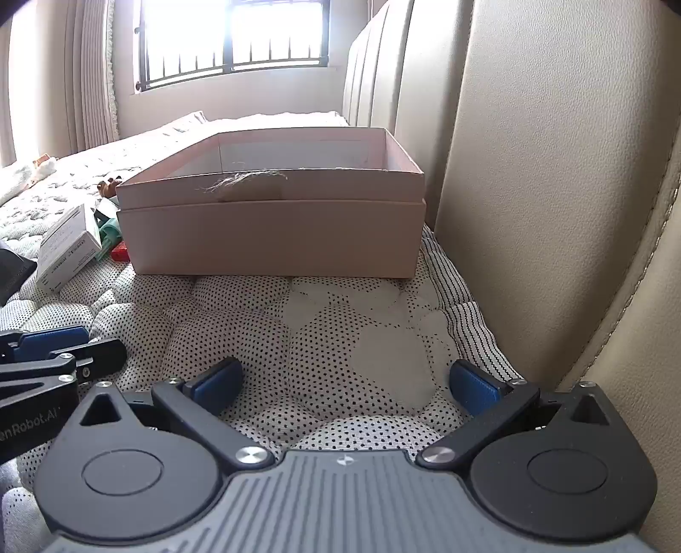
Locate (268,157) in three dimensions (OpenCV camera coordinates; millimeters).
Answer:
(-89, -149, 340)

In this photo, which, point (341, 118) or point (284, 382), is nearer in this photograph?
point (284, 382)

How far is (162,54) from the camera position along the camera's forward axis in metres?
1.553

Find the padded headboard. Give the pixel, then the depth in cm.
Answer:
[553, 192], 11.5 cm

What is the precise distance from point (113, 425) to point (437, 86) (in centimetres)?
31.4

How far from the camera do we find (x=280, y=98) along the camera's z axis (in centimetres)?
186.6

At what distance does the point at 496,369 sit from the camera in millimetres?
144

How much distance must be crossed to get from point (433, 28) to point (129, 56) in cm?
251.2

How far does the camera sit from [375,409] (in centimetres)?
12.8

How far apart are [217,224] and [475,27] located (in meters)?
0.232

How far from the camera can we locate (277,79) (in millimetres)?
1789

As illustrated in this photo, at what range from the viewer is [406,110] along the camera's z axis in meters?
0.336

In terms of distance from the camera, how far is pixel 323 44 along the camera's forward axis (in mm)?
1685

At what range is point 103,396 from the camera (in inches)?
2.43

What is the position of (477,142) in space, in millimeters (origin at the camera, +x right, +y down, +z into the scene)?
(88, -97, 185)

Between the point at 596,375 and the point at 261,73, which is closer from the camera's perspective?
the point at 596,375

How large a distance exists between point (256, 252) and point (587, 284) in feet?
0.590

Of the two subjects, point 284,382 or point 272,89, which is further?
point 272,89
